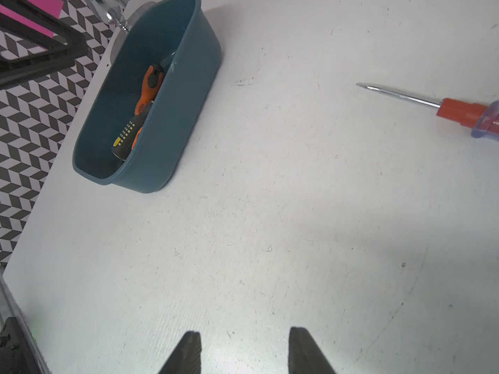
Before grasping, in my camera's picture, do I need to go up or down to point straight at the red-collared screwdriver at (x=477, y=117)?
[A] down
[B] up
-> [B] up
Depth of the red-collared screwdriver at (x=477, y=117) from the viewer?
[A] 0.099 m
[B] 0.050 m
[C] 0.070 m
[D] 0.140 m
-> [D] 0.140 m
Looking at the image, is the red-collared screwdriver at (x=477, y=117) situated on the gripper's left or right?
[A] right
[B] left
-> [A] right
